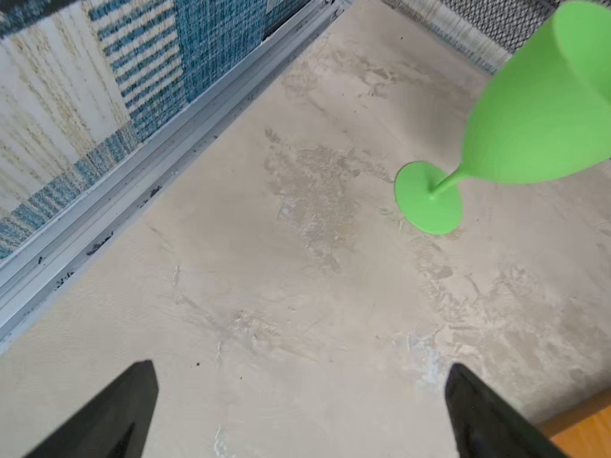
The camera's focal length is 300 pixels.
Looking at the spot at (520,195) and the spot at (87,353), the camera sits closer to the spot at (87,353).
